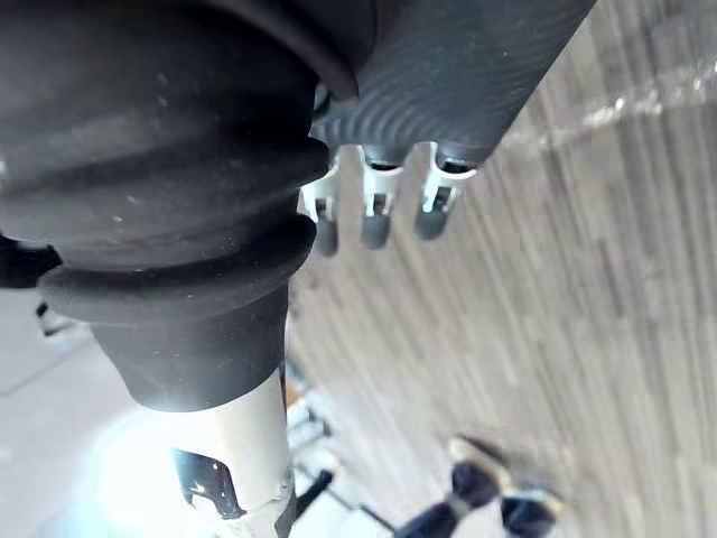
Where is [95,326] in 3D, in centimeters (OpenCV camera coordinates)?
(-4.8, 0.8, 6.3)

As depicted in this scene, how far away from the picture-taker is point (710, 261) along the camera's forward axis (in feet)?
1.683

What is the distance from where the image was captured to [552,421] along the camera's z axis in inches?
38.98

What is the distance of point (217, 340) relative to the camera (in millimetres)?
67

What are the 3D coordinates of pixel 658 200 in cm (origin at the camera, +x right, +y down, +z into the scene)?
(48.1, -12.9, 51.5)

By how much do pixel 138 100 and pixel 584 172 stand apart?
2.278 ft

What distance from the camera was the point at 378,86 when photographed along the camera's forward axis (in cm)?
7.3

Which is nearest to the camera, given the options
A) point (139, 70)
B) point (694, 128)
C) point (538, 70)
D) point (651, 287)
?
point (139, 70)

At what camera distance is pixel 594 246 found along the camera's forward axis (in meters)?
0.622

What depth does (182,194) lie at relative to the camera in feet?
0.144

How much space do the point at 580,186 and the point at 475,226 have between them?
22.8 centimetres

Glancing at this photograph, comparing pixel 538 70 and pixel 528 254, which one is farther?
pixel 528 254

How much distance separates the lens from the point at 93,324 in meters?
0.062

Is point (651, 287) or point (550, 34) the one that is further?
point (651, 287)

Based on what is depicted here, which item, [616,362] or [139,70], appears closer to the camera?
[139,70]

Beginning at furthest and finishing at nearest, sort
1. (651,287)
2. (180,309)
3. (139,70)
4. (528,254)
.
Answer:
(528,254), (651,287), (180,309), (139,70)

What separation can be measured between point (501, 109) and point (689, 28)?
54.4 cm

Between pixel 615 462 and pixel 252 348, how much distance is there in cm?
121.9

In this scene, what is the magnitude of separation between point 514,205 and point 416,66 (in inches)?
27.67

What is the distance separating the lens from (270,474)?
0.257 feet

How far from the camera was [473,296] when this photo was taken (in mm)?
912

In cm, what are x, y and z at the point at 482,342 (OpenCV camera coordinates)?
(39.5, 17.7, 99.4)

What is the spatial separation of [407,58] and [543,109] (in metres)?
0.622
